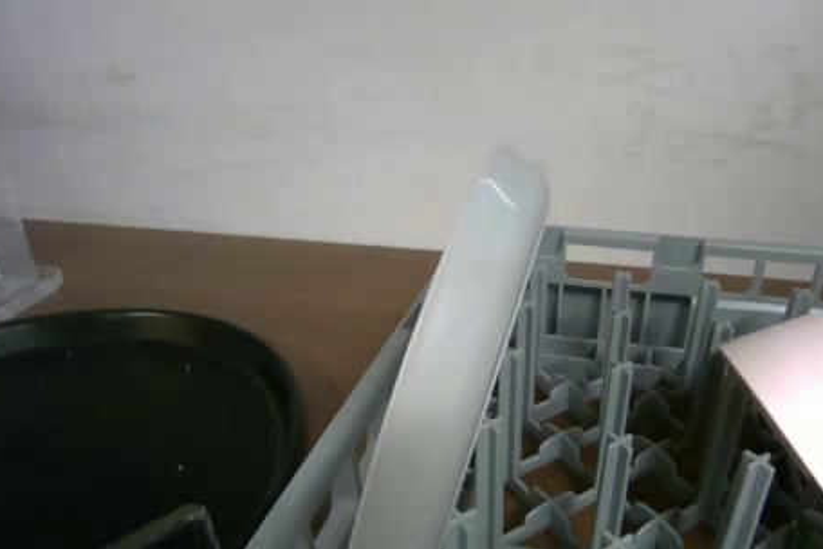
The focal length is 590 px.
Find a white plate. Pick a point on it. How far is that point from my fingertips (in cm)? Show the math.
Where the fingertips would meet: pixel (490, 538), depth ≈ 9.5 cm
White plate: pixel (446, 378), depth ≈ 13.8 cm
Ahead = object depth - fingertip depth = 13.8 - 9.5 = 4.3 cm
Right of the fingertips ≈ -1.0 cm
Down from the fingertips ≈ -2.2 cm
Total distance = √(ahead² + right² + down²) = √(4.3² + (-1.0)² + (-2.2)²) = 4.9 cm
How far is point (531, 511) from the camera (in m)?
0.30
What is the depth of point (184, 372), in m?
0.44
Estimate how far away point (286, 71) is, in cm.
59.5
